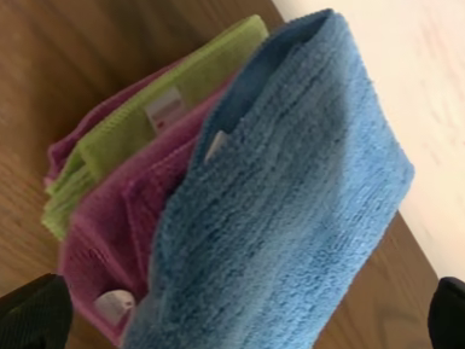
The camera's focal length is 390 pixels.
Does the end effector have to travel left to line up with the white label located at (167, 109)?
yes
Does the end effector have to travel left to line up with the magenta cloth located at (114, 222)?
yes
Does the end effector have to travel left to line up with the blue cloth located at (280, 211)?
no
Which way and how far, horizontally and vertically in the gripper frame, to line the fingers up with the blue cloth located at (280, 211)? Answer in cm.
Aligning the claw with the blue cloth located at (280, 211) in the end effector's frame takes 1.5 cm right and 2.1 cm down.
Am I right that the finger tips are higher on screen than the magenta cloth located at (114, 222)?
No.
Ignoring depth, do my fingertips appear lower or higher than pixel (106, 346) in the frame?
The fingertips are higher in the frame.
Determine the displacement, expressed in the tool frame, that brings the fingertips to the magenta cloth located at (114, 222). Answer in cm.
Shift 5.6 cm left, 2.5 cm down and 6.6 cm forward.
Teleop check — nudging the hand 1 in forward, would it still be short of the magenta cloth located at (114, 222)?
yes
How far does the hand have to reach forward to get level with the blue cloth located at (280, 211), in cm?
6.8 cm in the pointing direction.
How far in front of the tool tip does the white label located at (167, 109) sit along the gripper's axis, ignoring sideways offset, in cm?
11.6 cm from the fingertips.
